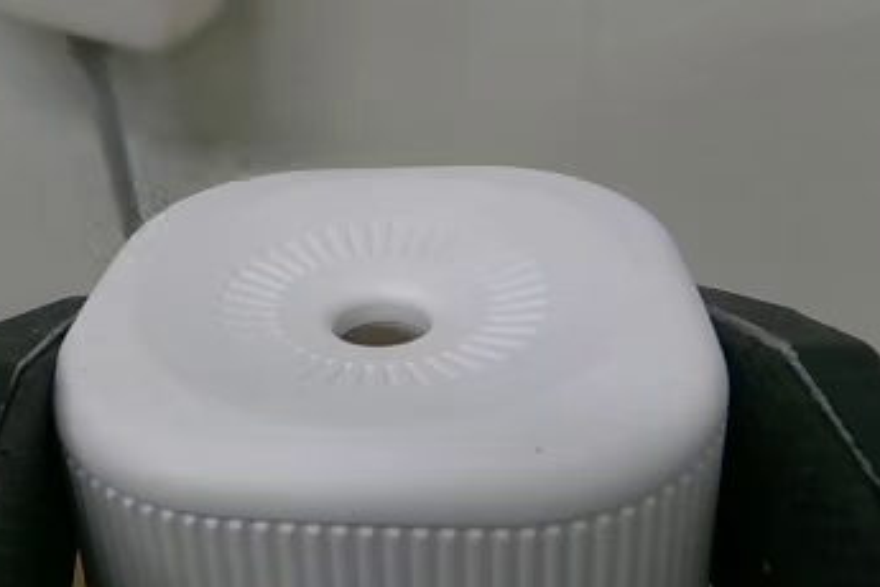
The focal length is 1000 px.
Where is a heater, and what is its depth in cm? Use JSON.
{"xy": [391, 453], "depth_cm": 6.8}
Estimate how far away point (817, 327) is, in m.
0.08
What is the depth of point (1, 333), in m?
0.09
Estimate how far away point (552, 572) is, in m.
0.07
